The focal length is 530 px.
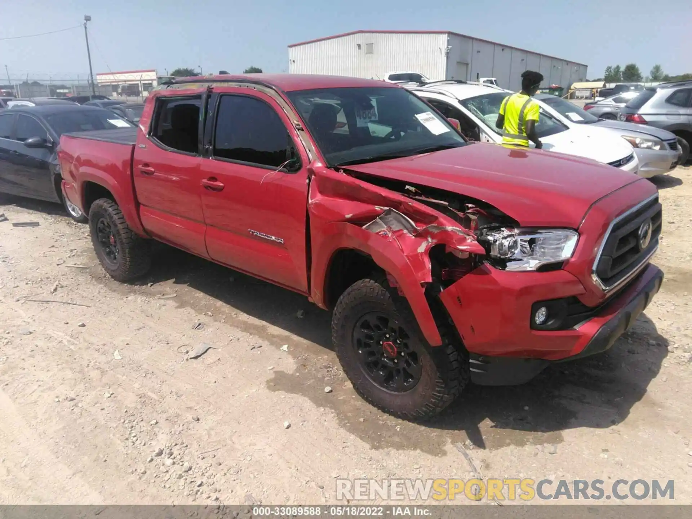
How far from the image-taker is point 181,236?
4.54m

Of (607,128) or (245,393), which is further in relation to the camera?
(607,128)

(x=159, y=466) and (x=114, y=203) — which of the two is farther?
(x=114, y=203)

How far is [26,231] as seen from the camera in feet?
24.6

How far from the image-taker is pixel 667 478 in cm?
263

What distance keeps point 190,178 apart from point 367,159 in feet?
5.20

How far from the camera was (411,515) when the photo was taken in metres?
2.53

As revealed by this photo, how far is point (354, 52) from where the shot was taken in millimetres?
41188

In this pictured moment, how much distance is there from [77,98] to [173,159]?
25893 mm

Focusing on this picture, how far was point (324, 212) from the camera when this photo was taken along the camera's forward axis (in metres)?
3.16

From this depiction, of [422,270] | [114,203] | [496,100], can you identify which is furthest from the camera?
[496,100]

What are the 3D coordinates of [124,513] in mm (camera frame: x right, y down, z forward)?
(-1095, 1254, 2604)

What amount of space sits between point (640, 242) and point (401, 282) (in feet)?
4.73

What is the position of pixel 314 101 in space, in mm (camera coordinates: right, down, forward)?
(-220, -1104, 3670)

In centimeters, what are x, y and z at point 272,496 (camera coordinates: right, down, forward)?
(-37, 120, 267)

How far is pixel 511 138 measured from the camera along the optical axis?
5789 mm

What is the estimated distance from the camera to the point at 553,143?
260 inches

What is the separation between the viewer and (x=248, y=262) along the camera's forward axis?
3.94 metres

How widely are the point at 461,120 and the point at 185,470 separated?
545cm

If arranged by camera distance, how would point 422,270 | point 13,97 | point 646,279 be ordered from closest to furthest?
1. point 422,270
2. point 646,279
3. point 13,97

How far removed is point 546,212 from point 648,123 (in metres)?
9.22

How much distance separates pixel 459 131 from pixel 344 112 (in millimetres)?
1163

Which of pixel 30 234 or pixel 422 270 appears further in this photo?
pixel 30 234
